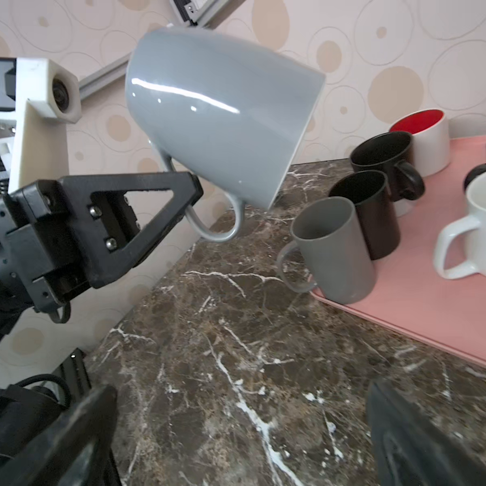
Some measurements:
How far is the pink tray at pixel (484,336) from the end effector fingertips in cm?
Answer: About 29.4 cm.
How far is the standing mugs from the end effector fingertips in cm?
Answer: About 25.1 cm.
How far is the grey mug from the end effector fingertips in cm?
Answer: About 12.0 cm.
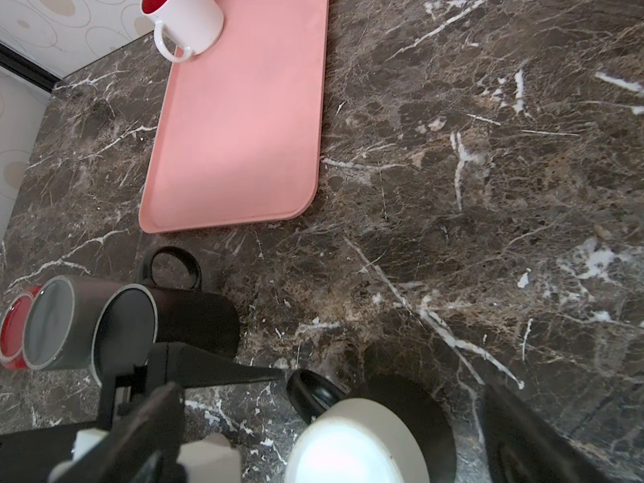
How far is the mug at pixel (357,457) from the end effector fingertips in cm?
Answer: About 9.3 cm.
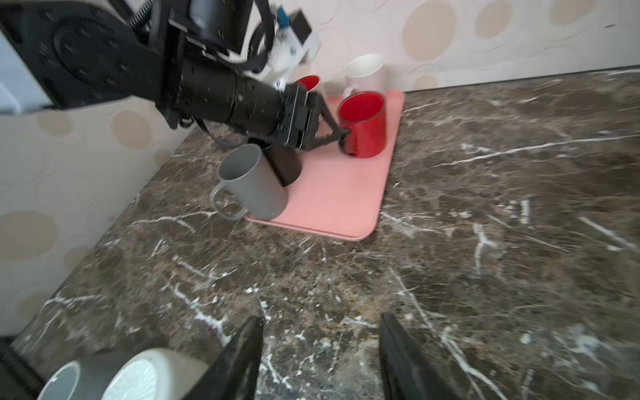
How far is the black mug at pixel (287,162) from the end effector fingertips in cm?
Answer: About 36.8 cm.
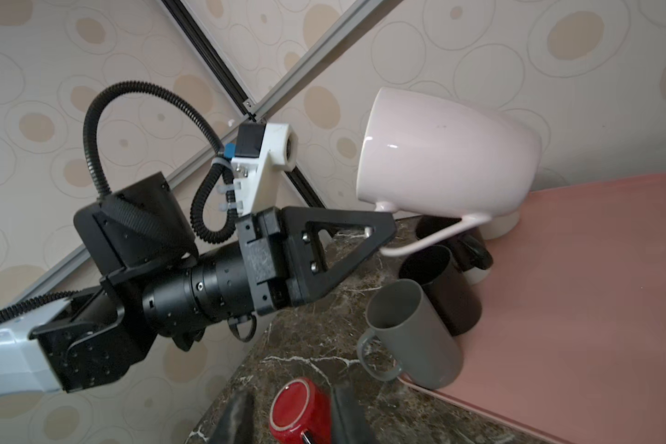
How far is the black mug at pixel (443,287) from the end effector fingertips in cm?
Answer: About 37.1 cm.
